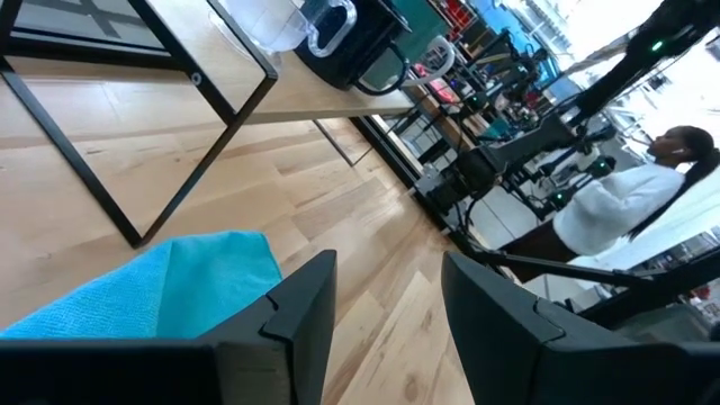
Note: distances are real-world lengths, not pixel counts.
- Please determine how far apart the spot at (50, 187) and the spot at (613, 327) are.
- About 0.849 meters
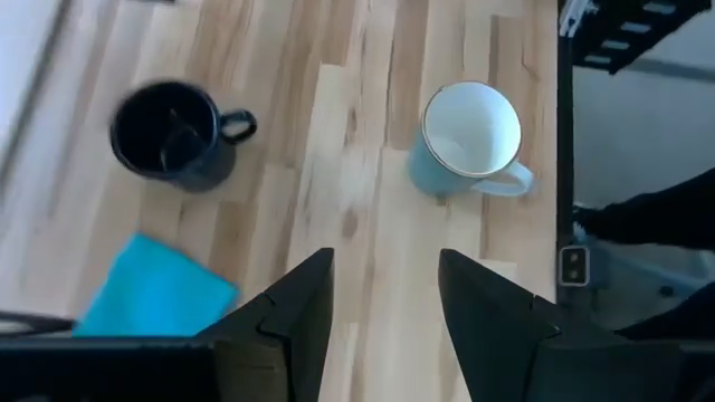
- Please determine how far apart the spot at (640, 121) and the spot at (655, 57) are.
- About 0.286 meters
